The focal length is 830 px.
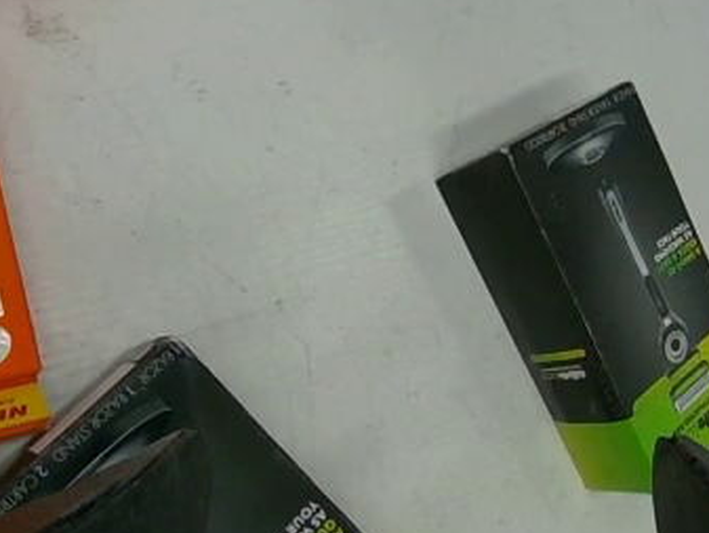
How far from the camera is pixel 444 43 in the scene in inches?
16.63

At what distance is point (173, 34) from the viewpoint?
0.357 metres

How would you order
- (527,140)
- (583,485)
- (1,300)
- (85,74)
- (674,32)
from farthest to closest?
1. (674,32)
2. (583,485)
3. (527,140)
4. (85,74)
5. (1,300)

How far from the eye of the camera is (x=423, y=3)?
0.420 metres

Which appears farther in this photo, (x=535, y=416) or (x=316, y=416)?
(x=535, y=416)

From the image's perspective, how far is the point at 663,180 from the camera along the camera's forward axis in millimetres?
403

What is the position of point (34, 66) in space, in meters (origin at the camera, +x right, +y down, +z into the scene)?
(-0.116, -0.073, 0.330)

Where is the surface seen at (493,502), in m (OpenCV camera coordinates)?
(0.067, 0.114, 0.389)

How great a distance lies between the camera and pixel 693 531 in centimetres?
11.7

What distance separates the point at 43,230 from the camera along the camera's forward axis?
1.052ft

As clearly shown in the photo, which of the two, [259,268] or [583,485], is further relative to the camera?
[583,485]

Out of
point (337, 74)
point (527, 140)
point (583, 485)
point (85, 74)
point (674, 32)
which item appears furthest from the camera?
point (674, 32)

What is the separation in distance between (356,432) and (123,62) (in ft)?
0.582

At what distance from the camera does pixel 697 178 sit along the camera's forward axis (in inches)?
19.61

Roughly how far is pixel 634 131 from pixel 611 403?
0.133m

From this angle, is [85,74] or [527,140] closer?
[85,74]

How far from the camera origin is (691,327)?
39.7 cm

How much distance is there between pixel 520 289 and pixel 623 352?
0.057 meters

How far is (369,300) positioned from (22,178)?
14.6 cm

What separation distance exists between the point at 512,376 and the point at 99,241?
0.659 feet

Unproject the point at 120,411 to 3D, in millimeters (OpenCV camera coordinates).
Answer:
(-72, 46, 267)

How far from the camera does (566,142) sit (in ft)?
1.232

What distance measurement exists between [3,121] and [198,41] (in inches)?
3.34
